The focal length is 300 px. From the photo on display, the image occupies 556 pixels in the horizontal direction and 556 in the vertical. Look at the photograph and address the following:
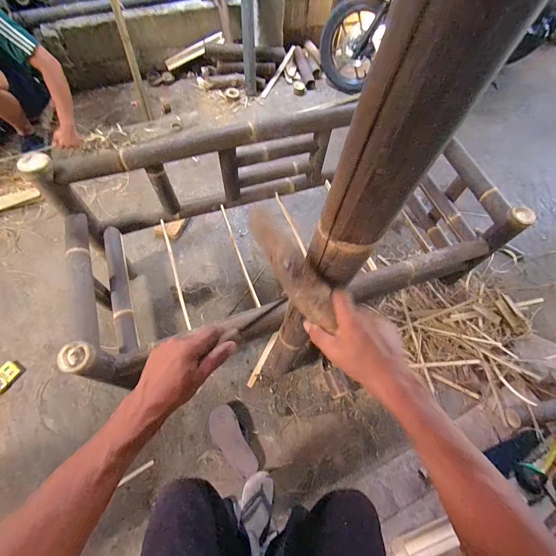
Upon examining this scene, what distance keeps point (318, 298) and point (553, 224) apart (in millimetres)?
1826

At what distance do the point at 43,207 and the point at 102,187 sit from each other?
29.5 centimetres

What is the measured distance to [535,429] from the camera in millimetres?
1035

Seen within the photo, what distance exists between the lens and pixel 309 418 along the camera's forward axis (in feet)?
3.68

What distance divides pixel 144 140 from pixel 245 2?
914 mm

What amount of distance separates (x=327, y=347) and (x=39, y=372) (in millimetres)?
1287

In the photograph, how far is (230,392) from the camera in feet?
3.83

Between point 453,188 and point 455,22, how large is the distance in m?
1.16

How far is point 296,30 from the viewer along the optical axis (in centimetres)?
201.6

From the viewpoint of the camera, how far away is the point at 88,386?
1.15 m

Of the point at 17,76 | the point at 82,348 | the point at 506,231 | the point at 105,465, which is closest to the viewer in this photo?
the point at 105,465

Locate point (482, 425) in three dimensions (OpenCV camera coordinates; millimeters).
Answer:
(758, 547, 1098)

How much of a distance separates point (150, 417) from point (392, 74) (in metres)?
0.42

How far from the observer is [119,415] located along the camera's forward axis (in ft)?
1.18

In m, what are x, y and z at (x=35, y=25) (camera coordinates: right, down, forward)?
(-1.244, -1.294, 1.524)

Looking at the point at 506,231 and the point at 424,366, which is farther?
the point at 424,366

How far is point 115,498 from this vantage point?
0.99 metres

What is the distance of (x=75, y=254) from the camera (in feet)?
2.90

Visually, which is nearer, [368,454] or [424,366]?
[368,454]

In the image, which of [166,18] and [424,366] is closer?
[424,366]

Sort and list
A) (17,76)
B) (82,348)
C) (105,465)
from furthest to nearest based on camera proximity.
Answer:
(17,76)
(82,348)
(105,465)

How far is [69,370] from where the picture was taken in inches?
27.69

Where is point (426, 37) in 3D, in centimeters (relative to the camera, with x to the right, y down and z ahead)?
(9.1, -14.8, 18.3)
